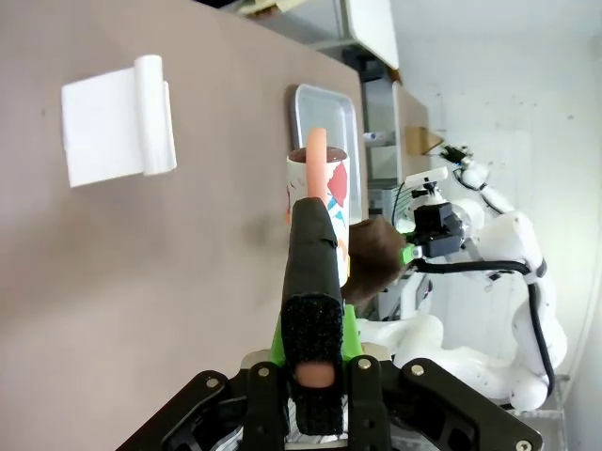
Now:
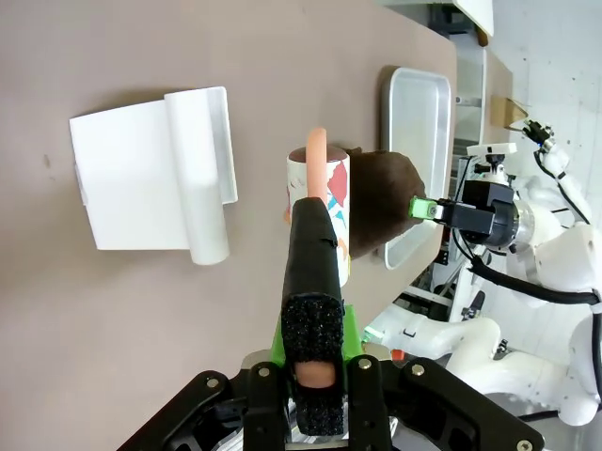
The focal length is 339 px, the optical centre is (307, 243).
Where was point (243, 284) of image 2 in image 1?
[183, 245]
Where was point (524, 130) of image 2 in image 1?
[441, 154]
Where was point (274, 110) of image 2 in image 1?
[202, 107]
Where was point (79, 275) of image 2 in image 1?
[53, 206]
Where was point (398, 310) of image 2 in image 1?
hidden
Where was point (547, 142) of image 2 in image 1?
[465, 160]
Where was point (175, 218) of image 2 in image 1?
[133, 149]
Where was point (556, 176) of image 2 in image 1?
[477, 188]
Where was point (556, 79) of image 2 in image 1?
[470, 106]
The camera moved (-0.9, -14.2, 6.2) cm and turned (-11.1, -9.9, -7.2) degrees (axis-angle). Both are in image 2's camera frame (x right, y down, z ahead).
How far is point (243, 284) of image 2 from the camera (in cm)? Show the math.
Match in image 1: (183, 245)
Lens distortion: small
Corrected for the turn = (183, 245) rotated by (11.1, 9.9, 7.2) degrees = (249, 168)
Disparity in y = 168 - 284 = -116 px
Pixels from centre = 168 - 243 = -75 px
Depth = (focal length * move down - pixels from centre * move ahead) / disparity = (339 * (-14.2) - (-75) * 6.2) / (-116) = (-4813.8 - (-465)) / (-116) = -4348.8 / (-116) = 37.5 cm
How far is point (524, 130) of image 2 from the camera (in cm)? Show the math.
Match in image 1: (441, 154)
Lens distortion: too large to triangulate
Depth by eye ≈ 175.6 cm
